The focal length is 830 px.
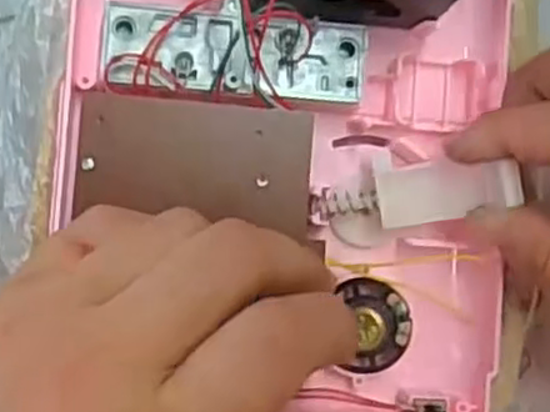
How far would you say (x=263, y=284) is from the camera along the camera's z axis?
196 mm

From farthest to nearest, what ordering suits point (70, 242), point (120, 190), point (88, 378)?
point (120, 190), point (70, 242), point (88, 378)

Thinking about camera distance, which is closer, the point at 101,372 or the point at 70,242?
the point at 101,372

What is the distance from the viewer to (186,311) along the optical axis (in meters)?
0.19

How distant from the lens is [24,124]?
0.24 m

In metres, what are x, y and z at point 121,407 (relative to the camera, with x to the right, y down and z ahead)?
(-0.033, 0.044, 0.181)

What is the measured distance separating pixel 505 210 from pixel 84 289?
11.5 centimetres

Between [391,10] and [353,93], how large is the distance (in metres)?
0.03

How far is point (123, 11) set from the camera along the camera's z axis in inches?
9.43

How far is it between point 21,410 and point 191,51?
0.363 feet

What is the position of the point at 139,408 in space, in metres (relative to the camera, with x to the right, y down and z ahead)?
(-0.029, 0.044, 0.180)

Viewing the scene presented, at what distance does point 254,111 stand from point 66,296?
81 mm

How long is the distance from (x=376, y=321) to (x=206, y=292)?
2.84 inches

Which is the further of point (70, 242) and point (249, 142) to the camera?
point (249, 142)

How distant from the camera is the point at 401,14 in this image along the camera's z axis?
0.24 m

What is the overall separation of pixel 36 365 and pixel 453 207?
0.12m

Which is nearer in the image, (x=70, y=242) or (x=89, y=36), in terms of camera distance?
(x=70, y=242)

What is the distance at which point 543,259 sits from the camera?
0.728ft

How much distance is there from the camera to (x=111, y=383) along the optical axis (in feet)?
0.60

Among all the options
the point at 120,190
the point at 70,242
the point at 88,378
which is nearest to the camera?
the point at 88,378

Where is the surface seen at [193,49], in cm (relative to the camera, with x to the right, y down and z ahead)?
(-2.4, -4.6, 24.2)

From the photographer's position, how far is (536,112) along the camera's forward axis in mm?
211

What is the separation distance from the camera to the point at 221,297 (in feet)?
0.62
